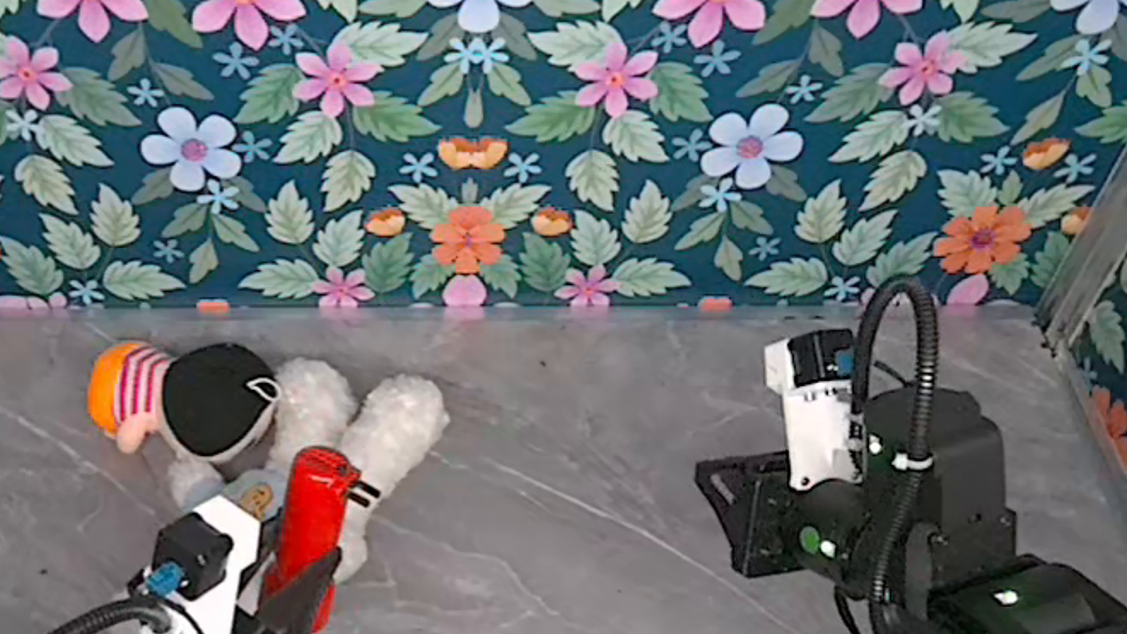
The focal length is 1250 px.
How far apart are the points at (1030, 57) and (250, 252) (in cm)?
70.5
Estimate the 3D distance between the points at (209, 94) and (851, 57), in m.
0.545
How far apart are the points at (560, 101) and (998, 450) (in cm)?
56.7
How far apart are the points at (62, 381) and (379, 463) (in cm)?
36.2
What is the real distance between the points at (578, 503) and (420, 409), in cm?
17.9
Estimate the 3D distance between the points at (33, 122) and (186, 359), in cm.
24.7
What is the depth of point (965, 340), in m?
1.206
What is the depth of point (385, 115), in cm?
109.4
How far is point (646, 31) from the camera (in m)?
1.033
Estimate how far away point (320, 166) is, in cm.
113.3
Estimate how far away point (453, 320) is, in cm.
123.8
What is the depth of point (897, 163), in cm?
113.8
